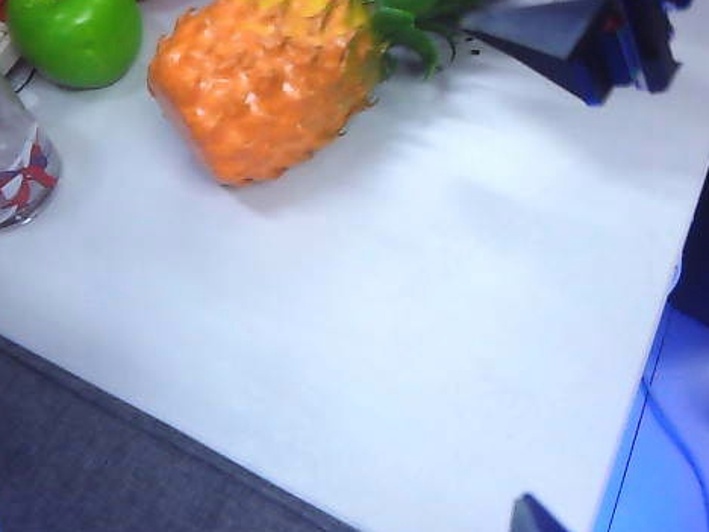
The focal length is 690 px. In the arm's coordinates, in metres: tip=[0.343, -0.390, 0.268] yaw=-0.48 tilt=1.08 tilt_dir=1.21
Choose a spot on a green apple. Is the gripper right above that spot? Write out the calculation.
Green apple: at (76, 15)
Spot straight below the gripper: below the image
Gap right in the image ≈ -0.172 m
Gap up in the image ≈ 0.305 m
Image right, in the arm's axes = (cos(yaw), sin(yaw)) = (cos(-0.48), sin(-0.48)) = (0.887, -0.462)
Image up, in the arm's axes = (-sin(yaw), cos(yaw)) = (0.462, 0.887)
Move = gap right × image right + gap up × image up = -0.172 × (0.887, -0.462) + 0.305 × (0.462, 0.887) = (-0.012, 0.350) m
Target = tip + move = (0.343, -0.390) + (-0.012, 0.350) = (0.331, -0.040) m
Distance to move = √((-0.012)² + 0.350²) = 0.350 m
Lined up (within 0.02 m)? 0.350 ≥ 0.02, so no
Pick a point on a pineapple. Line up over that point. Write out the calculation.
Pineapple: at (284, 61)
Spot straight below the gripper: below the image
Gap right in the image ≈ -0.041 m
Gap up in the image ≈ 0.237 m
Image right, in the arm's axes = (cos(yaw), sin(yaw)) = (cos(-0.48), sin(-0.48)) = (0.887, -0.462)
Image up, in the arm's axes = (-sin(yaw), cos(yaw)) = (0.462, 0.887)
Move = gap right × image right + gap up × image up = -0.041 × (0.887, -0.462) + 0.237 × (0.462, 0.887) = (0.073, 0.229) m
Target = tip + move = (0.343, -0.390) + (0.073, 0.229) = (0.416, -0.161) m
Distance to move = √(0.073² + 0.229²) = 0.240 m
Already lined up (within 0.02 m)? 0.240 ≥ 0.02, so no
